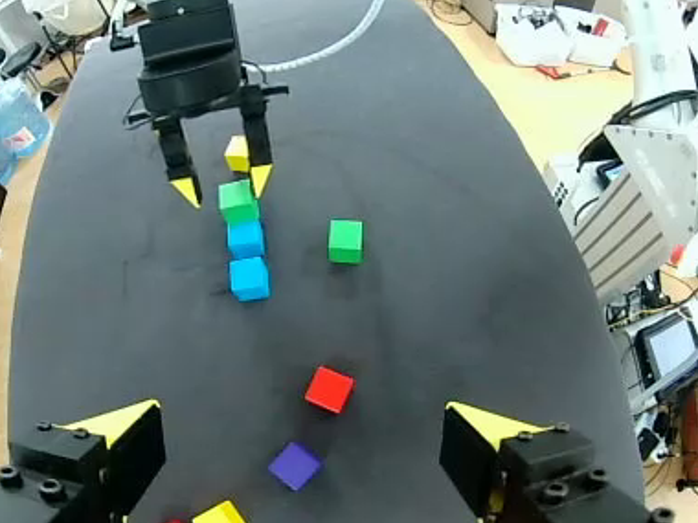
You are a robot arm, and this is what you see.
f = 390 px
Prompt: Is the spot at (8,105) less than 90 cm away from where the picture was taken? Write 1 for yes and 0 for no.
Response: 0

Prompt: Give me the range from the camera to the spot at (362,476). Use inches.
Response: Depth: 11.5 in.

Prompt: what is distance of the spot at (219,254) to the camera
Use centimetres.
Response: It's about 38.5 cm away.

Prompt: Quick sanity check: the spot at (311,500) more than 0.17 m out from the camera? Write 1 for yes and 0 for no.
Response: 1

